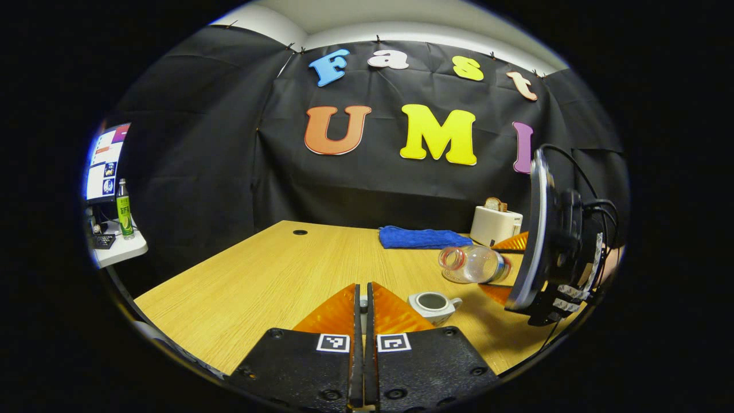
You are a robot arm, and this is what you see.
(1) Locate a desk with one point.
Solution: 275,275
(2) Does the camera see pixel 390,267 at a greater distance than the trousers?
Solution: not in frame
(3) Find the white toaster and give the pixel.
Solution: 496,224
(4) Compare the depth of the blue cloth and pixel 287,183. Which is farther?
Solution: pixel 287,183
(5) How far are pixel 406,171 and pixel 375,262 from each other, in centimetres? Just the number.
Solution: 44.9
